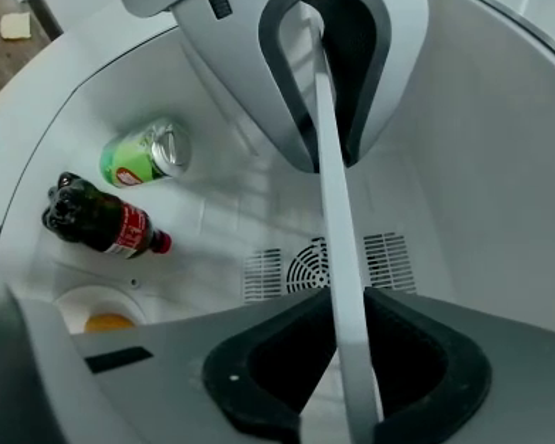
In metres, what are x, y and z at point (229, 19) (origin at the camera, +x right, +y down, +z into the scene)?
(-0.022, -0.065, 0.056)

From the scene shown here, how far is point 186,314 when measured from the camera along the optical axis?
292mm

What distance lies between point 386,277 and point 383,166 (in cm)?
14.6

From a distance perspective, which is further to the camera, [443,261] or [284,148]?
[443,261]

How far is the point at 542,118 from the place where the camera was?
54 millimetres

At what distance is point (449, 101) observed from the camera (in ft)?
0.42

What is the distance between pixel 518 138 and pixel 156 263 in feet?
1.41

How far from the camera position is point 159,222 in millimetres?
341

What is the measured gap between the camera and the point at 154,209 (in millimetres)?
351

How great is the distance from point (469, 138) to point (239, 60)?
0.17m

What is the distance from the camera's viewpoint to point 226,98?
217 millimetres

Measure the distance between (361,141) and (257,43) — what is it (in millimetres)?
67

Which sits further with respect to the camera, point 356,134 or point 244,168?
point 244,168

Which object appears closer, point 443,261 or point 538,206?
point 538,206

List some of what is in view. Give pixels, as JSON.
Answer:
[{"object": "cola bottle", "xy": [107, 224]}, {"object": "green can", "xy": [146, 153]}]

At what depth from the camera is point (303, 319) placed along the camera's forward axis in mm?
81

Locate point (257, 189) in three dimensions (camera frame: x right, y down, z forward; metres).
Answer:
(-0.028, -0.045, 0.305)

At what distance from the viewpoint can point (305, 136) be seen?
94mm
